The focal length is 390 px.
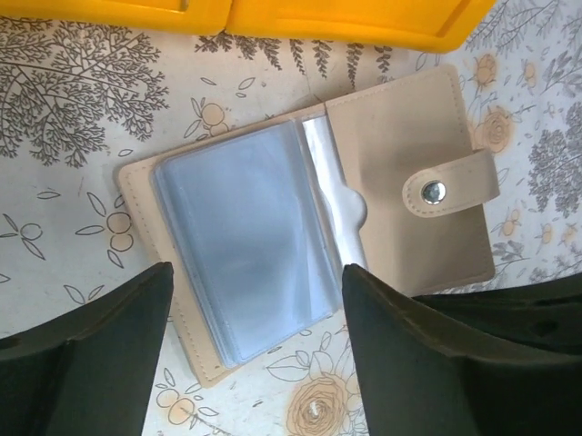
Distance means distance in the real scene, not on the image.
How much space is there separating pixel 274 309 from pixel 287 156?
7.0 centimetres

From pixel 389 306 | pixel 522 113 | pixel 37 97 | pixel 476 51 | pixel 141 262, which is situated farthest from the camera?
pixel 522 113

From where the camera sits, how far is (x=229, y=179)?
6.69 inches

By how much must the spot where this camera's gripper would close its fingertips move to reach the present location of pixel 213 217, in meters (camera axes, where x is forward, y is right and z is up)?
(0.021, -0.022, 0.021)

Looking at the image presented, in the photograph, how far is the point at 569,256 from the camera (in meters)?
0.320

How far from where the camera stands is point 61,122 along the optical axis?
0.140 metres

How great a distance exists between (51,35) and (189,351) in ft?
0.455

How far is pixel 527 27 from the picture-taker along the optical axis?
26.8 cm

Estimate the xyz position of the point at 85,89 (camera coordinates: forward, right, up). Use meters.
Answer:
(0.144, -0.078, 0.049)

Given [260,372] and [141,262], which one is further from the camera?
[260,372]

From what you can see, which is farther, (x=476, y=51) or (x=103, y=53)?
(x=476, y=51)

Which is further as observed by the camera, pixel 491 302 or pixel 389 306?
pixel 491 302

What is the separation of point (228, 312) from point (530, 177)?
0.237 m

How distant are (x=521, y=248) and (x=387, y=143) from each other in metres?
0.171

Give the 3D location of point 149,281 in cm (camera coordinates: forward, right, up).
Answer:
(11.8, -4.4, -2.0)

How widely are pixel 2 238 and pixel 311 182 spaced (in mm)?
128

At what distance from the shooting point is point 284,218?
7.05 inches

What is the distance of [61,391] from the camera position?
63 millimetres

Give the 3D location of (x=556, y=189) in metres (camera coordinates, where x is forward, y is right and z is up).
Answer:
(0.303, 0.197, 0.021)

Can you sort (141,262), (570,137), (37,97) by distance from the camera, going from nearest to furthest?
(37,97)
(141,262)
(570,137)

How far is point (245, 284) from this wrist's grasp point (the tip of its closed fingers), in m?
0.028

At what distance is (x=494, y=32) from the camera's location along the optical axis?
25.2 centimetres

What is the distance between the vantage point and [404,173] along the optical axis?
0.181m

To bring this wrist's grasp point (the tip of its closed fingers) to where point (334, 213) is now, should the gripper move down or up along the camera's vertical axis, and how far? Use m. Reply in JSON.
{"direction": "up", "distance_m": 0.022}

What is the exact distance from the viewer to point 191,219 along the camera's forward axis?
167 mm

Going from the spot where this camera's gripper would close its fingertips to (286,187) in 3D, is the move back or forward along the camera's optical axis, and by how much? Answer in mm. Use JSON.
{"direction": "forward", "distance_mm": 30}
